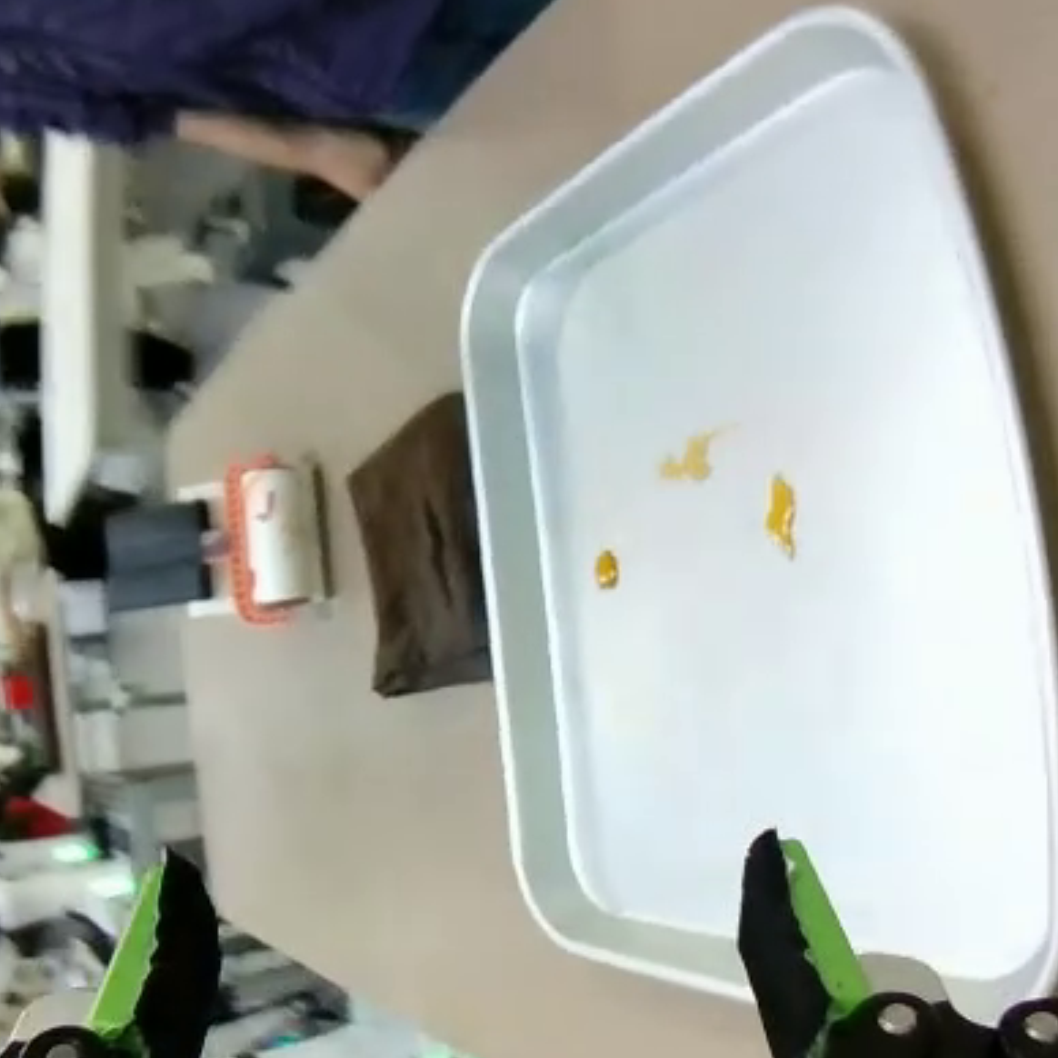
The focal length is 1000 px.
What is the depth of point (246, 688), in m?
0.990
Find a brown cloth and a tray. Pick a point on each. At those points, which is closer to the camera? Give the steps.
Brown cloth: pixel (415, 481), depth: about 61.7 cm
Tray: pixel (759, 282), depth: about 37.1 cm
Compare the depths: 37.1 < 61.7
Answer: tray
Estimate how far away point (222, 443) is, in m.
1.023
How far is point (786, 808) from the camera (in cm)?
37.6
